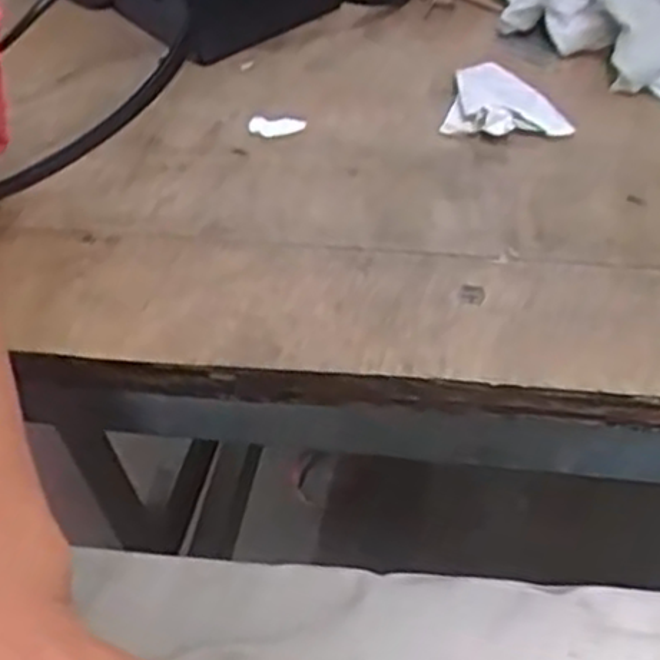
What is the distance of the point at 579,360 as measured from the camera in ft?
0.879

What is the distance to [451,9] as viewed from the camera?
1.359ft

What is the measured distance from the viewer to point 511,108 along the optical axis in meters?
0.344

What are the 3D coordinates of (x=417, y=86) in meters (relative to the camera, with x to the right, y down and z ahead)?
(0.034, -0.094, 0.381)

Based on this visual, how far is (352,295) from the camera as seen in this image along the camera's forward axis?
29.8 centimetres

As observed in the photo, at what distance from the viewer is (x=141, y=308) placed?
0.291m

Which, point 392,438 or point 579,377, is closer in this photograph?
point 579,377

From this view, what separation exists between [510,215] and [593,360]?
0.210 ft

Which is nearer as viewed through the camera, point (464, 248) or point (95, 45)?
point (464, 248)

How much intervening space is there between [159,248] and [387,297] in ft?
0.249

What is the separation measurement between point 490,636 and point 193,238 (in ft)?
0.500

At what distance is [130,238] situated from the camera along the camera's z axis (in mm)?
325

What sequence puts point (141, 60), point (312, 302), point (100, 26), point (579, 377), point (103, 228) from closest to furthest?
point (579, 377)
point (312, 302)
point (103, 228)
point (141, 60)
point (100, 26)

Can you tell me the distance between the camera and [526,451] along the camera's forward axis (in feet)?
1.024

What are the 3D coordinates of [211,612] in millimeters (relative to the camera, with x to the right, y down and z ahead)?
(-31, 73, 261)

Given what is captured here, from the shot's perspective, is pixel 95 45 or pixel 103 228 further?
pixel 95 45

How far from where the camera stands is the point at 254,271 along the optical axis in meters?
0.305

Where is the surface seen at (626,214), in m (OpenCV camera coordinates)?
(0.095, -0.037, 0.316)

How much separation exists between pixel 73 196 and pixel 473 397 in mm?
157

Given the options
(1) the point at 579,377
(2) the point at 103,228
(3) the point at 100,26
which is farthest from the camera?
(3) the point at 100,26

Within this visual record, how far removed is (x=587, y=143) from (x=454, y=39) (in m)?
0.088

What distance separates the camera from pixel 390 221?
0.319m

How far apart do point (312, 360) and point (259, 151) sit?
0.343ft
